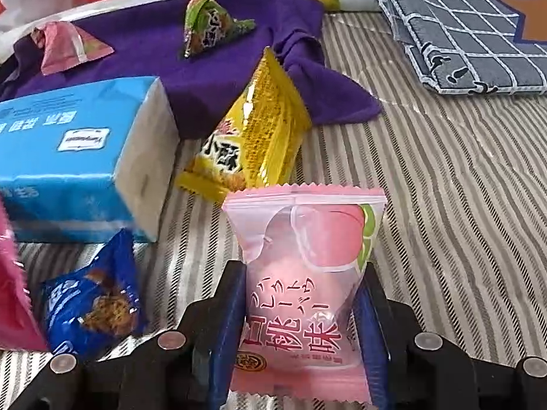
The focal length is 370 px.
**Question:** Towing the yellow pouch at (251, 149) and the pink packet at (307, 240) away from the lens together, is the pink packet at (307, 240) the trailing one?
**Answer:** Yes

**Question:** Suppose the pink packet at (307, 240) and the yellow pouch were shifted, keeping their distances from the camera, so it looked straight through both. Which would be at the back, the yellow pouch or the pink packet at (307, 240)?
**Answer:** The yellow pouch

